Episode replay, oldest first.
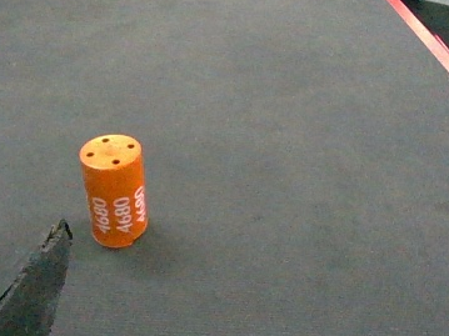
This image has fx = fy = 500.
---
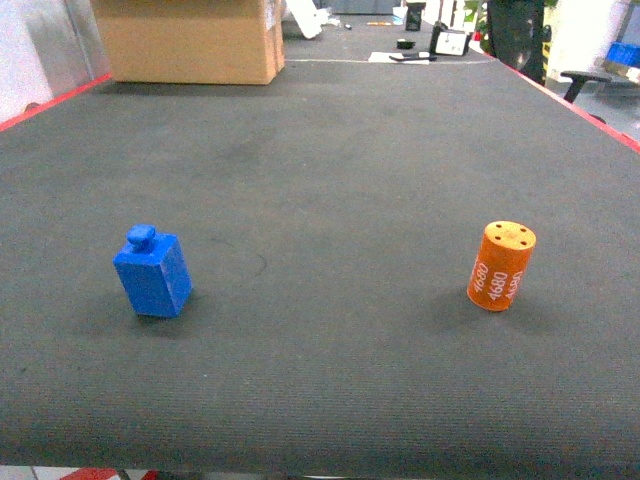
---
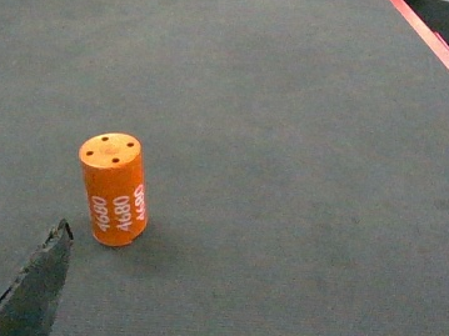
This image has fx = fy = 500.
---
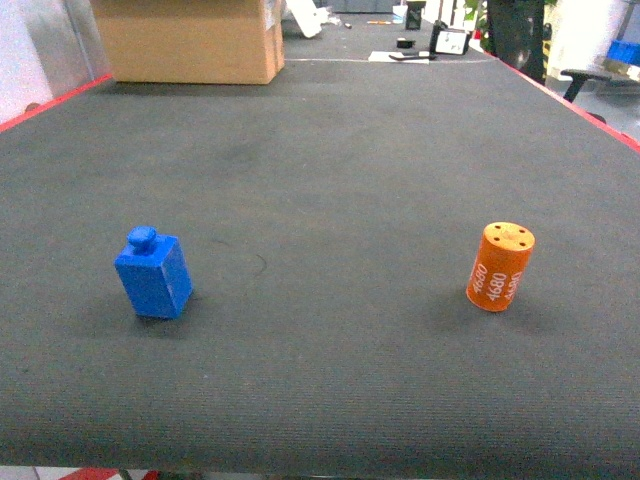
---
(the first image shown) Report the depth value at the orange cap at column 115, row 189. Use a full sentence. As far as I can tell, the orange cap at column 115, row 189 is 363 millimetres from the camera.
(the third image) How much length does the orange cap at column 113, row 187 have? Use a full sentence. The estimated length of the orange cap at column 113, row 187 is 90 millimetres.
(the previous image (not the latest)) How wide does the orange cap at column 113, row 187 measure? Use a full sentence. The width across the orange cap at column 113, row 187 works out to 43 millimetres.
